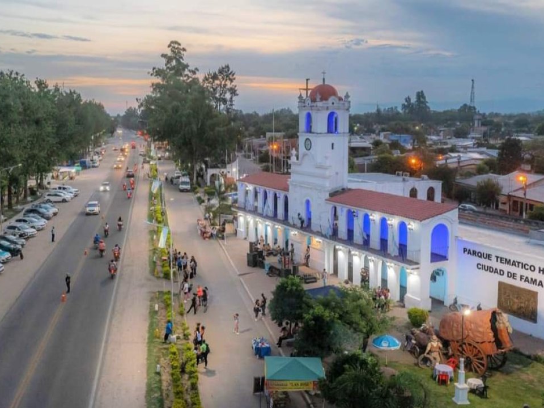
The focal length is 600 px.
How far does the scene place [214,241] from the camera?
47412 mm

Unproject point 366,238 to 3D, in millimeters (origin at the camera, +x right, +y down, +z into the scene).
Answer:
(5395, 1950, 34251)

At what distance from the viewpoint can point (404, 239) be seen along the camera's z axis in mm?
32052

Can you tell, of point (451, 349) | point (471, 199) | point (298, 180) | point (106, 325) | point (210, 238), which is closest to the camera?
point (451, 349)

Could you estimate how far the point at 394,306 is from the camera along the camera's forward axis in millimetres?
30675

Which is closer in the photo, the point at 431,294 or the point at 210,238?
the point at 431,294

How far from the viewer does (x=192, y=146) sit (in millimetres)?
76298

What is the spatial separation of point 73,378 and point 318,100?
22998 mm

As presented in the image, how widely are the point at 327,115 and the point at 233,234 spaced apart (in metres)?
16.1

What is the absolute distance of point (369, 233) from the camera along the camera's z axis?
34192mm

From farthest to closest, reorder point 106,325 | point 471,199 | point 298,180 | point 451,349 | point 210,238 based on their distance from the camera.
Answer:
point 471,199 → point 210,238 → point 298,180 → point 106,325 → point 451,349

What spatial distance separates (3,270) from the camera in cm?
3770

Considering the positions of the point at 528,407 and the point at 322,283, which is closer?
the point at 528,407

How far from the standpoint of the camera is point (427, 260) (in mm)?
29595

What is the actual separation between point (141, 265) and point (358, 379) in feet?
83.1

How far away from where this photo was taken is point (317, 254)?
37.6 m

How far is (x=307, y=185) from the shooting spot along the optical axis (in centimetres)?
3862

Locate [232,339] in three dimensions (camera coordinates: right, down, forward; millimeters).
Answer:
(-1727, 5921, 26250)

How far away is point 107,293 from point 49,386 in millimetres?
12132

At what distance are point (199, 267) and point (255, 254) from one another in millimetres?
3765

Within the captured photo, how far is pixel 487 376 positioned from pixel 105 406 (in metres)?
13.8

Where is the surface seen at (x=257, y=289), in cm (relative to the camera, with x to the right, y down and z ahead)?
(-82, 483, 3396)

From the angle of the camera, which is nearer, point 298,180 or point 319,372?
point 319,372
